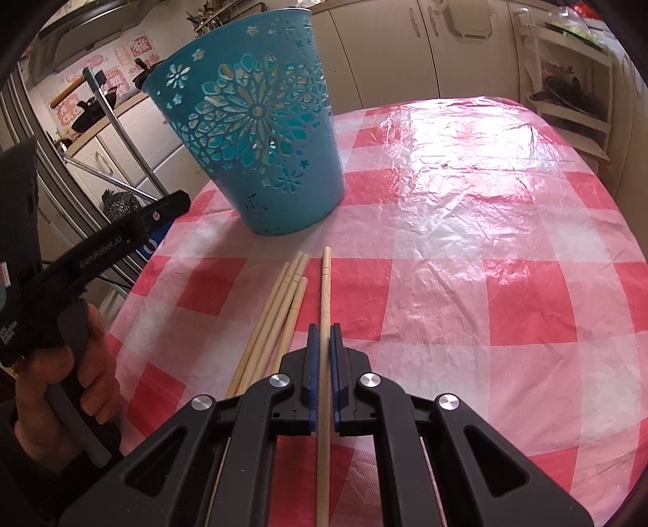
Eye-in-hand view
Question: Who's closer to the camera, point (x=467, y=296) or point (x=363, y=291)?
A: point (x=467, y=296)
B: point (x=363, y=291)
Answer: A

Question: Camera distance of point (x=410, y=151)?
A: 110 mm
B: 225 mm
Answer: B

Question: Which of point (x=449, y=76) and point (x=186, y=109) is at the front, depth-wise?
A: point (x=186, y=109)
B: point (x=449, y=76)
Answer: A

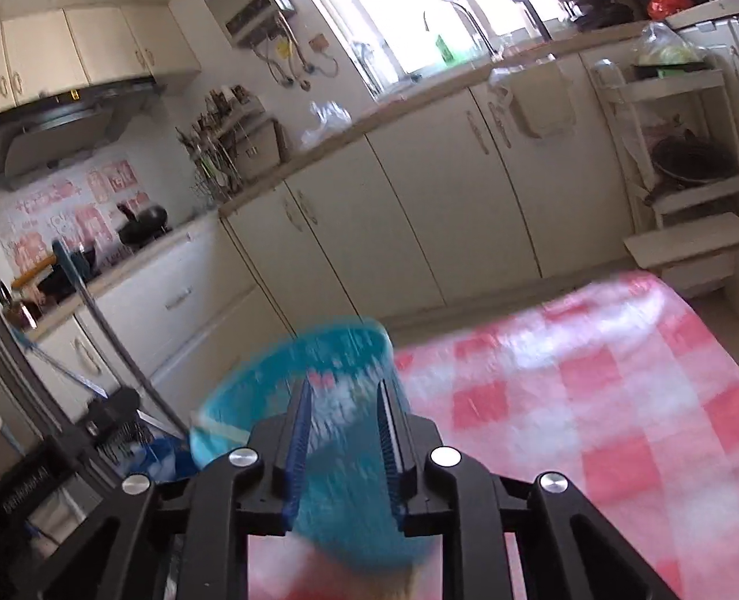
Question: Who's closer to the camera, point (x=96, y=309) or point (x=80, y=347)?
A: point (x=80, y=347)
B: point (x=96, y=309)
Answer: B

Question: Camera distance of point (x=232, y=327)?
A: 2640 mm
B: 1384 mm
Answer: B

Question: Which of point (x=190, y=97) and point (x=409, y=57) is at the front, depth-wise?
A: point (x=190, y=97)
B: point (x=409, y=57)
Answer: B

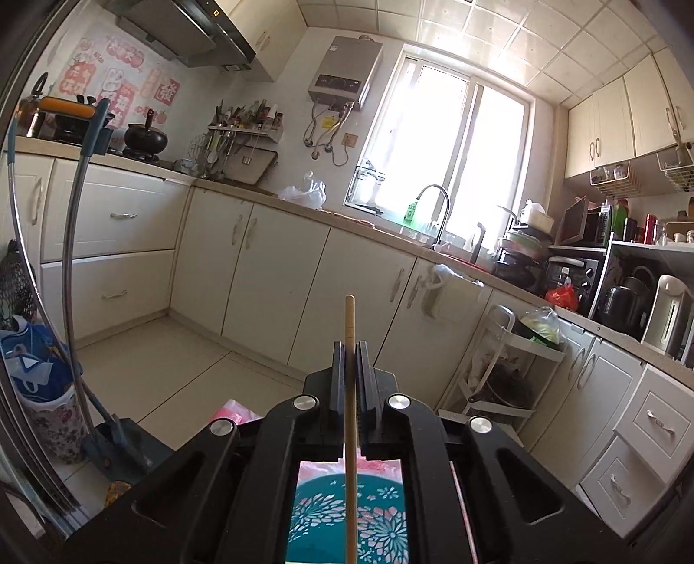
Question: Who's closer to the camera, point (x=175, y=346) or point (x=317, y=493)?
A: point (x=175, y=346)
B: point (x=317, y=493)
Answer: B

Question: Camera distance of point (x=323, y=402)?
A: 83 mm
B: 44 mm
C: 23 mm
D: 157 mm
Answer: A

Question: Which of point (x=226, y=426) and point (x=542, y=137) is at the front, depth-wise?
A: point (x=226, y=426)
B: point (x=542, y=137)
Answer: A

